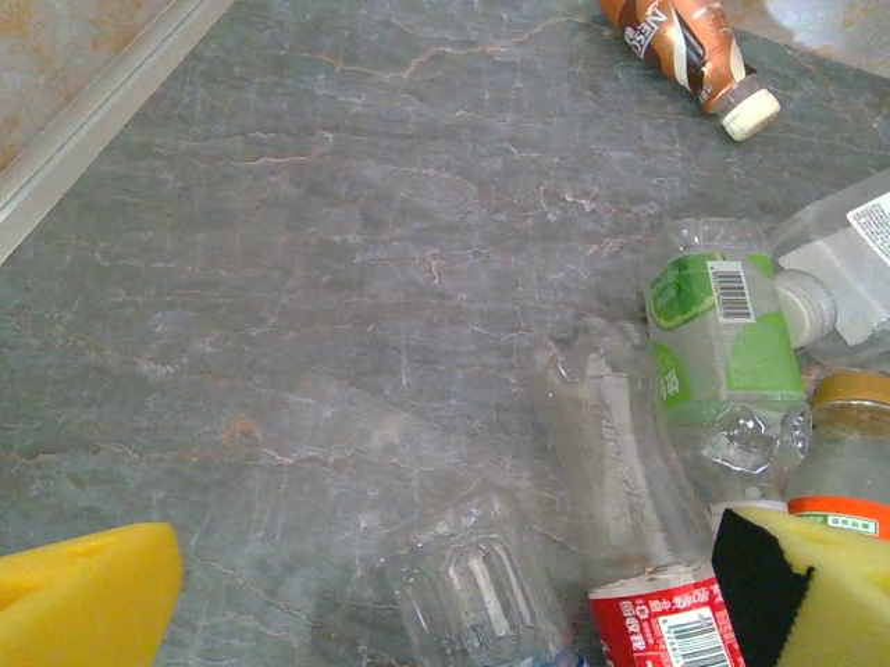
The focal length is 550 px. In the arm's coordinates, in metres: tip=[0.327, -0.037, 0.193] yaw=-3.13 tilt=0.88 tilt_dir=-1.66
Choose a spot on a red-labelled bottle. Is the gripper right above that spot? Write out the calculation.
Red-labelled bottle: pixel (661, 626)
Going straight down, the gripper lands at: (411, 560)
Offset right in the image ≈ 0.093 m
Offset up in the image ≈ -0.024 m
Image right, in the arm's axes = (cos(yaw), sin(yaw)) = (cos(-3.13), sin(-3.13)) = (-1.000, -0.012)
Image up, in the arm's axes = (-sin(yaw), cos(yaw)) = (0.012, -1.000)
Move = offset right × image right + offset up × image up = 0.093 × (-1.000, -0.012) + (-0.024) × (0.012, -1.000) = (-0.093, 0.023) m
Goal = tip + move = (0.327, -0.037) + (-0.093, 0.023) = (0.234, -0.014) m
Distance to move = √((-0.093)² + 0.023²) = 0.096 m
Lined up (within 0.02 m)? 0.096 ≥ 0.02, so no
